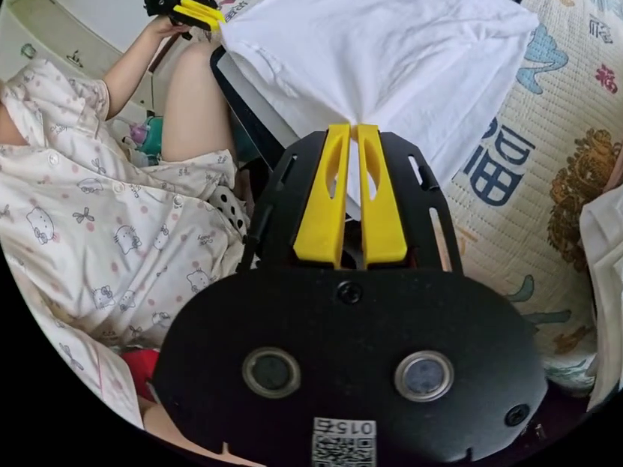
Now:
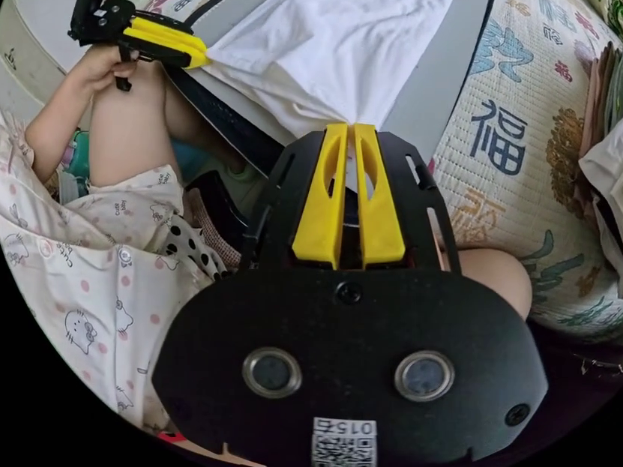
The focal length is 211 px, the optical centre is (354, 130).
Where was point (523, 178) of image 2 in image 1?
[509, 211]
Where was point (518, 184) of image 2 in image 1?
[500, 216]
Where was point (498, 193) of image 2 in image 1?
[472, 221]
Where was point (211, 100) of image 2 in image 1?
[244, 108]
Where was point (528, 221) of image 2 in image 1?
[504, 259]
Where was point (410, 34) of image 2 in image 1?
[407, 44]
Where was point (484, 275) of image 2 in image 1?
hidden
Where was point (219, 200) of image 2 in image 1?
[261, 181]
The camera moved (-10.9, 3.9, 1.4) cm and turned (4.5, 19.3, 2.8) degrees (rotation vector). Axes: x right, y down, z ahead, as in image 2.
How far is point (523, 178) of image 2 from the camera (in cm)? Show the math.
Same point in image 1: (509, 211)
Lens distortion: too large to triangulate
Depth ≈ 21.5 cm
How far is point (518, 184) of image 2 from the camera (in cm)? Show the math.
Same point in image 1: (500, 216)
Lens distortion: too large to triangulate
Depth ≈ 21.3 cm
